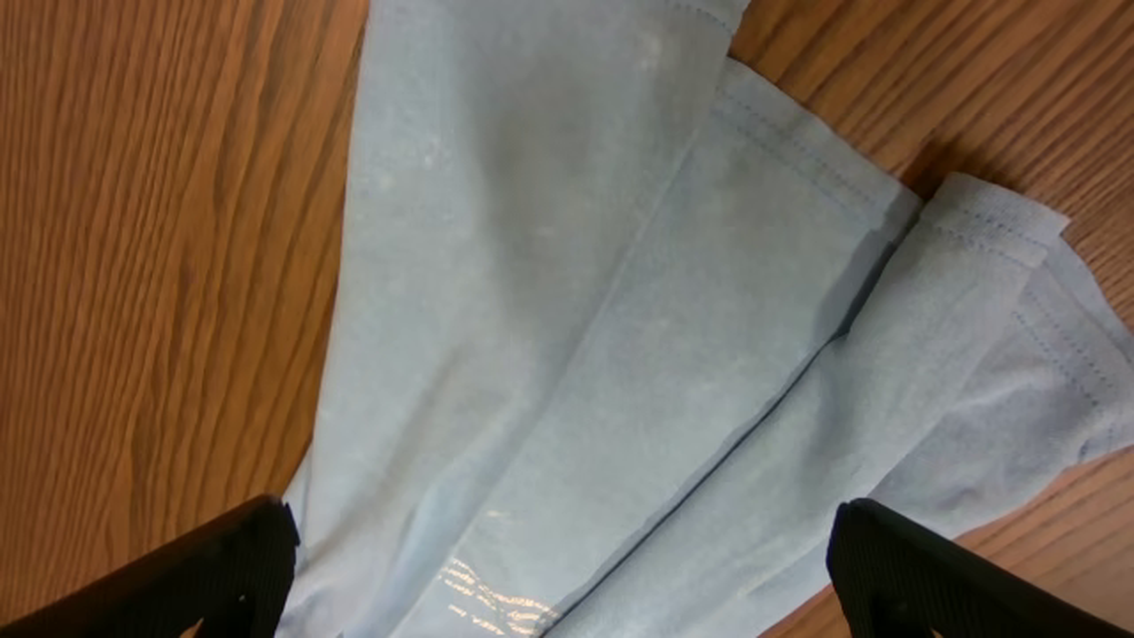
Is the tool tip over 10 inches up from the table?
no
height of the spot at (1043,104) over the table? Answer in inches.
The spot at (1043,104) is 0.0 inches above the table.
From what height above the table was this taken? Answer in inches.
The camera is 7.1 inches above the table.
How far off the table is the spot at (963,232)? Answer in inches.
The spot at (963,232) is 0.7 inches above the table.
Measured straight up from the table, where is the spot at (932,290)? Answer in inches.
Relative to the table, the height of the spot at (932,290) is 0.7 inches.
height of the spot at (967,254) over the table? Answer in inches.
Measured up from the table, the spot at (967,254) is at 0.7 inches.
